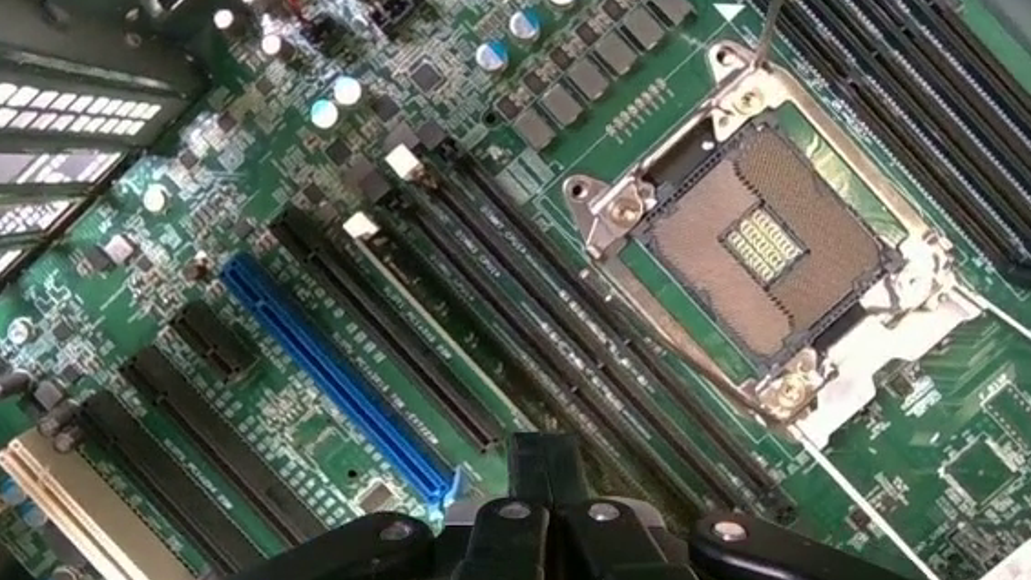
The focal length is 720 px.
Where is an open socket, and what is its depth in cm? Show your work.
Position in the image: (763, 238)
Endpoints: (666, 343), (869, 158)
Span in the image = √((869 - 666)² + (343 - 158)²) = 275 px
Physical span ≈ 7.8 cm
Distance = focal length × physical span / span in the image = 720 × 7.8 / 275 = 20.4 cm
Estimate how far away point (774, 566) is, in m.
0.092
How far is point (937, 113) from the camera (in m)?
0.199
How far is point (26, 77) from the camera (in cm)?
13.9
